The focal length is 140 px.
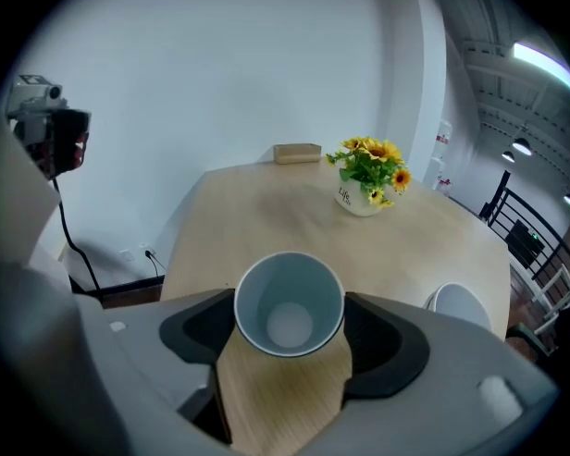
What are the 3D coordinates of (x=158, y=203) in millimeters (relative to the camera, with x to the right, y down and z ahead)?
(-712, -137, 626)

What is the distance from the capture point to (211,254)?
224 mm

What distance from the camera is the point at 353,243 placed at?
239mm

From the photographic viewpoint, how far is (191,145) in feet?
1.769

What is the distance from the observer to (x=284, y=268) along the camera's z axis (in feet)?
0.350

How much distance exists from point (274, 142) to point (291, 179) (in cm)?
35.2

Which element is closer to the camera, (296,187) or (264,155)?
(296,187)

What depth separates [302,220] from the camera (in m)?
0.294

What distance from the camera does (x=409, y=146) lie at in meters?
0.702

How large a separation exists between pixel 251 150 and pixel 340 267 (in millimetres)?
700

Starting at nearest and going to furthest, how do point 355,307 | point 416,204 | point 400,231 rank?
1. point 355,307
2. point 400,231
3. point 416,204

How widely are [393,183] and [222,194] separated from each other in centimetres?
42.5

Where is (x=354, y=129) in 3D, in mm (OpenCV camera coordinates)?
(461, -651, 750)

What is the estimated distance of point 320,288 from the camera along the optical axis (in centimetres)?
10.1

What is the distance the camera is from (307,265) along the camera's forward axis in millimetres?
102

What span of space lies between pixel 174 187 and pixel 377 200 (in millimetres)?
873

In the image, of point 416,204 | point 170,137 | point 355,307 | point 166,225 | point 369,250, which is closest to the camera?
point 355,307

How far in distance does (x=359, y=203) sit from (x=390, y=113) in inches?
43.44

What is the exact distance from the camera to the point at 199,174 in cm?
63.5

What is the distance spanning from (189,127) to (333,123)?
77.9 cm

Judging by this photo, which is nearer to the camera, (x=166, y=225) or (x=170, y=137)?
(x=170, y=137)

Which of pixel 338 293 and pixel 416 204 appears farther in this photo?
pixel 416 204

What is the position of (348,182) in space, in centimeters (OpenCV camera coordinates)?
(14.1, -10.1, 28.6)
